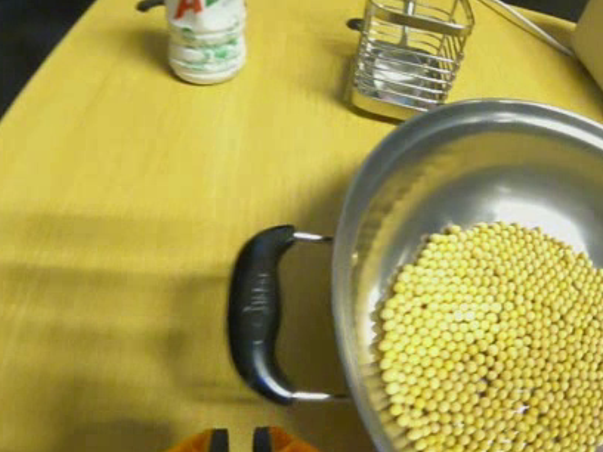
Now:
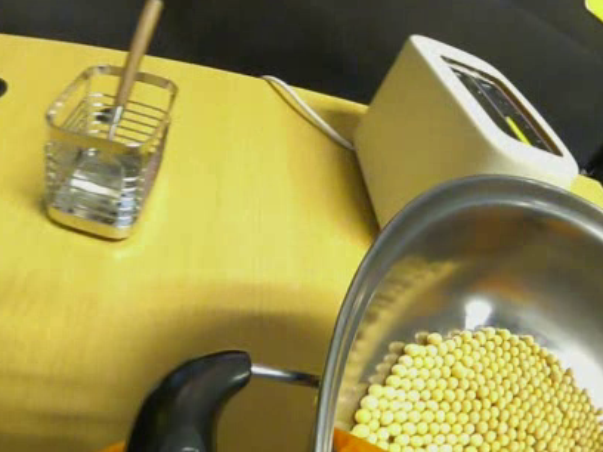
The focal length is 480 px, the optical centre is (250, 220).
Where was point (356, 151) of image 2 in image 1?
[580, 59]
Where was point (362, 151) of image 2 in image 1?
[585, 59]
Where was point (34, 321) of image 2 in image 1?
hidden
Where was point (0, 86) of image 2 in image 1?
hidden
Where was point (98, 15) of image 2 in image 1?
out of view
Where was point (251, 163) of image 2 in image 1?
[501, 69]
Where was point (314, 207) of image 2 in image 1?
[563, 108]
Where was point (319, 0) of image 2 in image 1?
out of view
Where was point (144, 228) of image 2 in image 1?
hidden
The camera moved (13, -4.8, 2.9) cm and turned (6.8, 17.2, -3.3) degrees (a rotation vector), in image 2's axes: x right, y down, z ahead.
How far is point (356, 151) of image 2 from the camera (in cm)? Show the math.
Match in image 1: (580, 59)
Lens distortion: too large to triangulate
Depth by eye ≈ 54.5 cm
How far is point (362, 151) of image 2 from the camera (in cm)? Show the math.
Match in image 1: (585, 59)
Lens distortion: too large to triangulate
Depth by eye ≈ 52.7 cm
